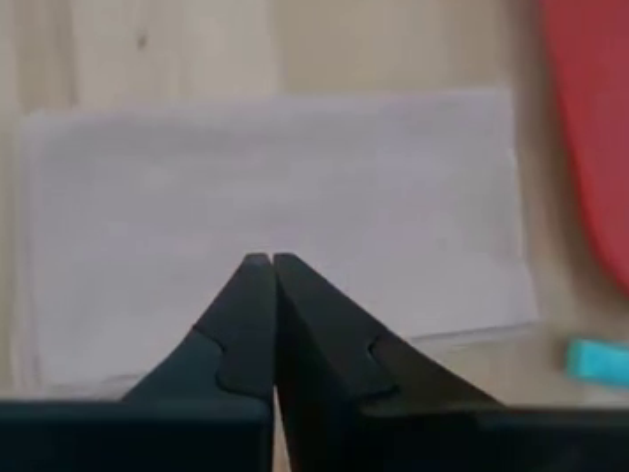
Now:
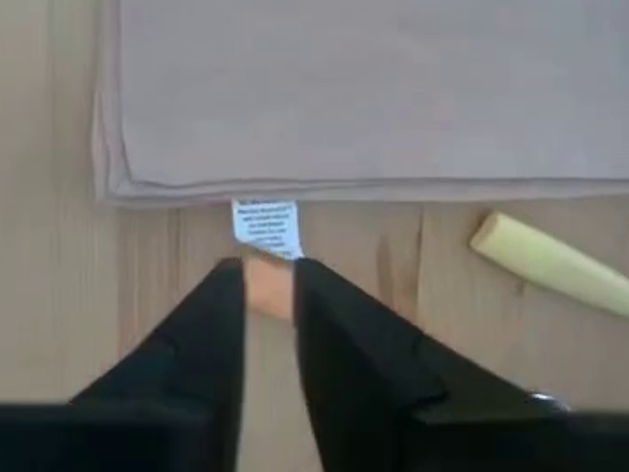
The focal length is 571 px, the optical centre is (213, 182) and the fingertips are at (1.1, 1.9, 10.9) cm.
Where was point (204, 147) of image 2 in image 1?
[106, 342]
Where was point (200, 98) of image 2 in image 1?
[101, 300]
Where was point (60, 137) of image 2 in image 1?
out of view
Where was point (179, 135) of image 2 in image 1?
[85, 333]
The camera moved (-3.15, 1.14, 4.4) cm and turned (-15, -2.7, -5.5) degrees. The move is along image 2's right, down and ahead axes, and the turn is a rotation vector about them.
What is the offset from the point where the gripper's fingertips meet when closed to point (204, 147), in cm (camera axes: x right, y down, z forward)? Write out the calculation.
Match in image 1: (106, 342)
Lens distortion: small
Without the rotation = (106, 342) rotated by (15, 2.7, 5.5) degrees = (130, 179)
Shift in x = 130 − 204 = -74 px
Pixels from centre = 130 − 213 = -83 px
Depth = (focal length × move right − pixels from centre × move ahead) ÷ shift = (571 × (-3.15) − (-83) × 4.4) ÷ (-74) = (-1798.65 − (-365.2)) ÷ (-74) = -1433.45 ÷ (-74) = 19.4 cm
Right of the camera = (x − centre x) × depth ÷ focal length = (204 − 213) × 19.4 ÷ 571 = -0.3 cm
Down from the camera = (y − centre y) × depth ÷ focal length = (147 − 182) × 19.4 ÷ 571 = -1.2 cm
From the fingertips = (right, down, depth) − fingertips = (-0.3, -1.2, 19.4) − (1.1, 1.9, 10.9) = (-1.4, -3.1, 8.5) cm
Between the fingers? no
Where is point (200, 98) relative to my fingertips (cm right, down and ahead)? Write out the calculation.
Match in image 1: (101, 300)
Lens distortion: small
Without the rotation = (101, 300) rotated by (15, 2.7, 5.5) degrees = (127, 139)
Shift in x = 127 − 200 = -73 px
Pixels from centre = 127 − 213 = -86 px
Depth = (focal length × move right − pixels from centre × move ahead) ÷ shift = (571 × (-3.15) − (-86) × 4.4) ÷ (-73) = (-1798.65 − (-378.4)) ÷ (-73) = -1420.25 ÷ (-73) = 19.5 cm
Right of the camera = (x − centre x) × depth ÷ focal length = (200 − 213) × 19.5 ÷ 571 = -0.4 cm
Down from the camera = (y − centre y) × depth ÷ focal length = (98 − 182) × 19.5 ÷ 571 = -2.9 cm
From the fingertips = (right, down, depth) − fingertips = (-0.4, -2.9, 19.5) − (1.1, 1.9, 10.9) = (-1.5, -4.8, 8.6) cm
Between the fingers? no
